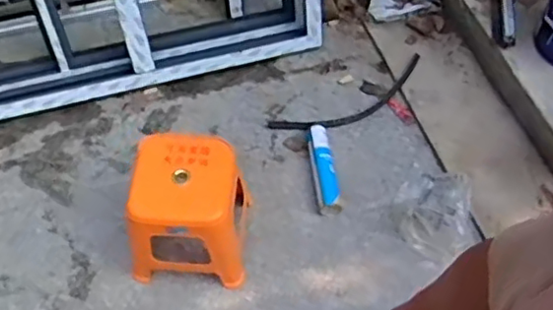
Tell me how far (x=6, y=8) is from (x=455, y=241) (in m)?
1.722

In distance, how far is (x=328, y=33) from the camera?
2.205 m

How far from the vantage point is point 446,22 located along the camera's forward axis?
2.200 metres

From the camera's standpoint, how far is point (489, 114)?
6.482ft

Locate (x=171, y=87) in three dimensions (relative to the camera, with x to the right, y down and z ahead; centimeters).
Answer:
(-34.8, -22.4, 205.4)

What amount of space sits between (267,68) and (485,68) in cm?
73.0

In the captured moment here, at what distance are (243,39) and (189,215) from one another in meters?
0.830

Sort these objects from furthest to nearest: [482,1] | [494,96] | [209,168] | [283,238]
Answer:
1. [482,1]
2. [494,96]
3. [283,238]
4. [209,168]

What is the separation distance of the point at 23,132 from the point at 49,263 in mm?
461

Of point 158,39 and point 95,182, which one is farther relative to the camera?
point 158,39

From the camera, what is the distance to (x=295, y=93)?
2.059m

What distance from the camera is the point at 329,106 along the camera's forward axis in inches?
80.18

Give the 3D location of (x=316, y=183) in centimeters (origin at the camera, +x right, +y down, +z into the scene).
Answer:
(11.9, 8.4, 183.5)

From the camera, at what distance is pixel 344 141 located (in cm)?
194.5

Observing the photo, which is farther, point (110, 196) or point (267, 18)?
point (267, 18)

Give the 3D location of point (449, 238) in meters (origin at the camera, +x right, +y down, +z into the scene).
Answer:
(0.488, 0.237, 1.754)

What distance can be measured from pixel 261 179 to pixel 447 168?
0.570m

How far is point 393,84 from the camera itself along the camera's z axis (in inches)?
82.39

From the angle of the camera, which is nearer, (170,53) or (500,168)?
(500,168)

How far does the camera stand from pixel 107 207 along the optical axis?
1802 millimetres

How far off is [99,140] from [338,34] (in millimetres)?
899

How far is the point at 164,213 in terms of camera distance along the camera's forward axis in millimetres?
1504

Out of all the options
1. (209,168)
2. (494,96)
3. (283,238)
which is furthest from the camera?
(494,96)
